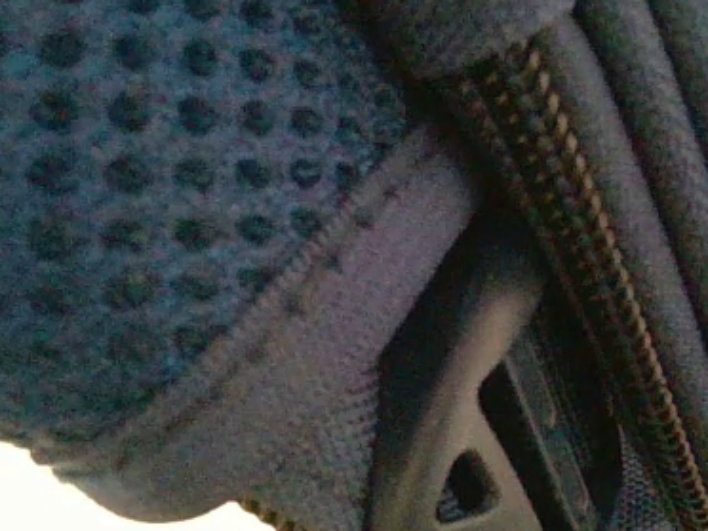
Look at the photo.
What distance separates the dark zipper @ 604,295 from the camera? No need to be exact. Depth: 7 cm.
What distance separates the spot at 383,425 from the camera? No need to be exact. Depth: 7 cm.
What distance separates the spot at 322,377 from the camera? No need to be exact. Depth: 6 cm.
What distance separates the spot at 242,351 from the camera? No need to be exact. Depth: 6 cm.
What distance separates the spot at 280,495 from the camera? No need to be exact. Depth: 6 cm.
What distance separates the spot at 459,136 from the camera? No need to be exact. Depth: 7 cm.
